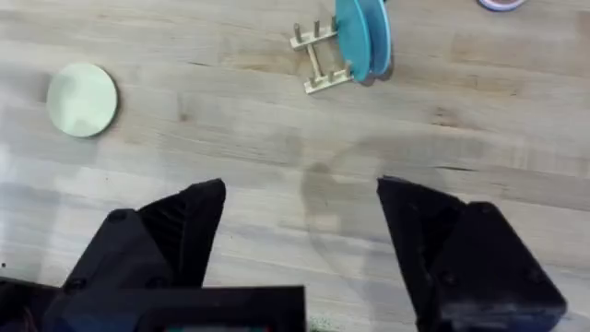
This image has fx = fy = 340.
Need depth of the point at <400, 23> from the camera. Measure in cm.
48 cm.
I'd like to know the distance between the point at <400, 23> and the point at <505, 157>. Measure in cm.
24 cm.
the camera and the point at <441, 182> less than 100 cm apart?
Yes.
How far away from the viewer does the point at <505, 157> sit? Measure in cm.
47 cm.
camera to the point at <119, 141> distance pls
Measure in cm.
52 cm.
